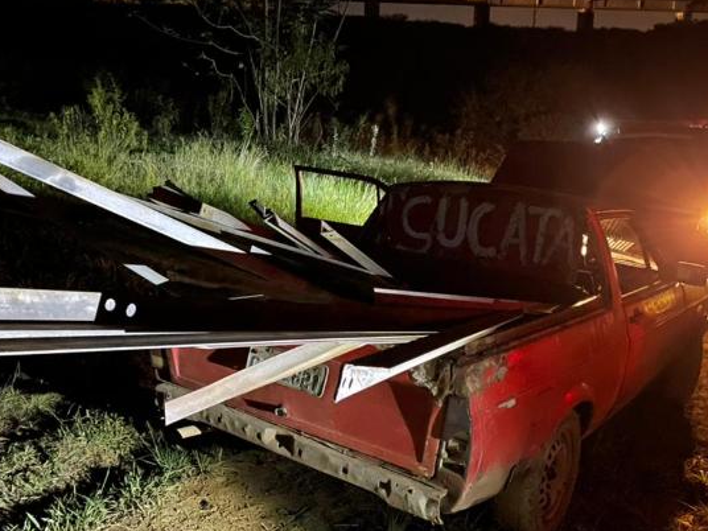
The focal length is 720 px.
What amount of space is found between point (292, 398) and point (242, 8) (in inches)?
433

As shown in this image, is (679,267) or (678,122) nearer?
(679,267)

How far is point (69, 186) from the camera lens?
92.0 inches

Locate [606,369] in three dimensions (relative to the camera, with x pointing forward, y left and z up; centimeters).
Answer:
(387, -131, -54)

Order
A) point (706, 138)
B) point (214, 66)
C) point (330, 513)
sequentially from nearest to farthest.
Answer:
point (330, 513) < point (706, 138) < point (214, 66)

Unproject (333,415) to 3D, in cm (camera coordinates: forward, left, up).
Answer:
(320, 9, -66)

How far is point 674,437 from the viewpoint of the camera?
5014mm

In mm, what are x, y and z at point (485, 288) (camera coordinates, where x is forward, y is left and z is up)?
(4161, -740, -130)

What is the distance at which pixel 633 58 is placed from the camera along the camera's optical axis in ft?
167

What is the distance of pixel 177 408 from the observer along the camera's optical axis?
2.67m

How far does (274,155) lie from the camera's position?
1193 centimetres

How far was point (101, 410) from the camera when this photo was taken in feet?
14.7

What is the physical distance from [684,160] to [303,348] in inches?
259

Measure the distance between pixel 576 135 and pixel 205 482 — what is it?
30.6 meters

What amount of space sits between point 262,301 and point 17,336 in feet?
3.52

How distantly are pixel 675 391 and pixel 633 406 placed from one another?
14.2 inches

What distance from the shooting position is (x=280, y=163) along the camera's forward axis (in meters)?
11.4

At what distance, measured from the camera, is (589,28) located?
53819mm

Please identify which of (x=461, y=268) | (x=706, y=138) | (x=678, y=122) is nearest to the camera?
(x=461, y=268)

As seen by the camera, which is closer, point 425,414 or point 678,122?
point 425,414

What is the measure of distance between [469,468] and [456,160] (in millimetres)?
15032

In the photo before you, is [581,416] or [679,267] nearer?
[581,416]

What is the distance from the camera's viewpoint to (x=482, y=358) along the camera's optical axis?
2.82 m
